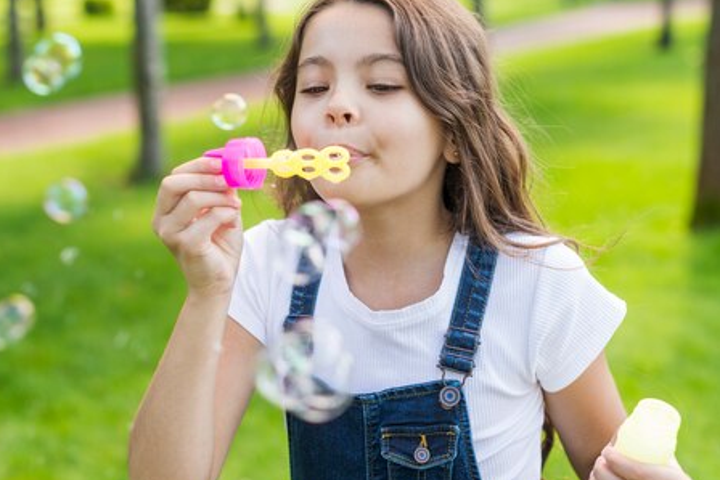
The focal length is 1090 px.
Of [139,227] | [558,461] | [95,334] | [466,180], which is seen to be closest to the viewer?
[466,180]

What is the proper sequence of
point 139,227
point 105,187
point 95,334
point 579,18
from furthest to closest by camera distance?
point 579,18 > point 105,187 > point 139,227 > point 95,334

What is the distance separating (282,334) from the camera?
5.52 ft

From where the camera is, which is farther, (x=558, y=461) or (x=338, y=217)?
(x=558, y=461)

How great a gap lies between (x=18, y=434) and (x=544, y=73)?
1031cm

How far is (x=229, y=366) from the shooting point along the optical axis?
1.71m

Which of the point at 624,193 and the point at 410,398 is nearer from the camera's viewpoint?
the point at 410,398

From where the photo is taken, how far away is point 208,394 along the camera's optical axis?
1.58 meters

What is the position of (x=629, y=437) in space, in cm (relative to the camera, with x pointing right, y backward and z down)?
(36, -144, 26)

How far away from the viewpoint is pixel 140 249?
236 inches

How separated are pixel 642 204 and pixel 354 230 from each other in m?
5.42

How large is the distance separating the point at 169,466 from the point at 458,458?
0.43m

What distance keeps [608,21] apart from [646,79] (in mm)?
8835

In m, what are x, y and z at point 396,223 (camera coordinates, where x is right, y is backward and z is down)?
(0.06, -1.71, -0.03)

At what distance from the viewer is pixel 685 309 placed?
4957 millimetres

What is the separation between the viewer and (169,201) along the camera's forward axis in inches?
56.9

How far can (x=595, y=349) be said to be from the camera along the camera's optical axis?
163 centimetres

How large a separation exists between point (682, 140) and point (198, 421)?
25.6 feet

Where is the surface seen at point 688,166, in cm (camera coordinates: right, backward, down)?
(237, -784, -53)

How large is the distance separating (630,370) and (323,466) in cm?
286

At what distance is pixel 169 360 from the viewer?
1.55 metres

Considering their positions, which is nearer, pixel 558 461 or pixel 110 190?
pixel 558 461

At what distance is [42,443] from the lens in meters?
3.79
